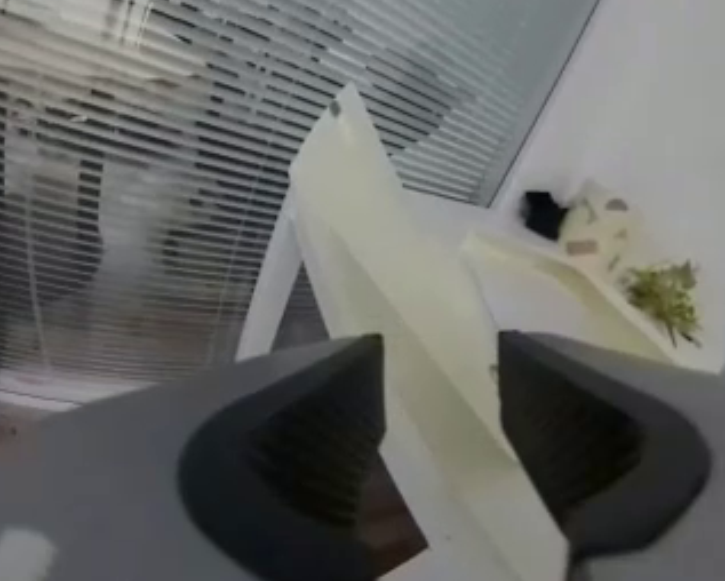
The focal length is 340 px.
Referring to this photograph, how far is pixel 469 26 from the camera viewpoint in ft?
1.602

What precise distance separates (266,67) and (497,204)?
615 millimetres

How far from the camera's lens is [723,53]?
0.417 m

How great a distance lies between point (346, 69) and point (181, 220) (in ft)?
1.288

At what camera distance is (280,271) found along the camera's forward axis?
2.147 feet

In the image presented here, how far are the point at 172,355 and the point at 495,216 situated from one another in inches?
32.52

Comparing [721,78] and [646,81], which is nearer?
[721,78]

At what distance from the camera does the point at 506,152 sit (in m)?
0.732

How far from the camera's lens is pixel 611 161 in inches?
28.81

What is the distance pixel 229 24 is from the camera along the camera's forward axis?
15.63 inches

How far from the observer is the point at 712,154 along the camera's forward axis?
516 millimetres

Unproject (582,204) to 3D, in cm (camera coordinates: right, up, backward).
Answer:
(52.9, 18.2, -70.7)

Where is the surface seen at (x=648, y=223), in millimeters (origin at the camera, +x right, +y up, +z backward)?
(715, 124, -678)

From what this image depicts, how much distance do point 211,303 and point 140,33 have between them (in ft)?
1.719

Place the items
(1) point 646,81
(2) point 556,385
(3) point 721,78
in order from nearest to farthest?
(2) point 556,385
(3) point 721,78
(1) point 646,81

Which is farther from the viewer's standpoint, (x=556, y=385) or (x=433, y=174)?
(x=433, y=174)

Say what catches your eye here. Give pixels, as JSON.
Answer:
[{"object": "raised lid", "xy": [396, 296]}]

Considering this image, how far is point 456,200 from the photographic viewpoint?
78.9 centimetres
